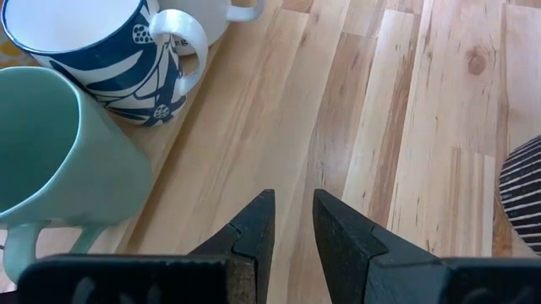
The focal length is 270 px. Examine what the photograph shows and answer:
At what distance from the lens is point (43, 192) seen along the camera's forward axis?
127 mm

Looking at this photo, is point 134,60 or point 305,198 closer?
point 134,60

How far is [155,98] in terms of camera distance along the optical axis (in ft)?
0.676

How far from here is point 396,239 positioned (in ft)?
0.218

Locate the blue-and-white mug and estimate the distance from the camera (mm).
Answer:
(111, 59), 158 mm

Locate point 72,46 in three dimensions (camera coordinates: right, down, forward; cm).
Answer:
(-10.8, -5.8, 14.7)

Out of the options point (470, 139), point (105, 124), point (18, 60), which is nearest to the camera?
point (105, 124)

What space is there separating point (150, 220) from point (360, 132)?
0.738 feet

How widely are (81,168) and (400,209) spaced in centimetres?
24.6

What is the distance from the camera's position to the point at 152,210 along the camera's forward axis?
0.263 m

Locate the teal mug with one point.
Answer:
[59,160]

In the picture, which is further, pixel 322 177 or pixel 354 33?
pixel 354 33

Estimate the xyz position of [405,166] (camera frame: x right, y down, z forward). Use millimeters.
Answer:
(129, 12, 264)

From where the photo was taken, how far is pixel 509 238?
0.773 ft

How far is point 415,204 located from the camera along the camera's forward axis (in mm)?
251

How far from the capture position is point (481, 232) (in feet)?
0.783

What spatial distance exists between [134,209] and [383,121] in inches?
9.70

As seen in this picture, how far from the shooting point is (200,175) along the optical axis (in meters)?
0.274

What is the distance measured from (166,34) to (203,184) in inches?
5.59
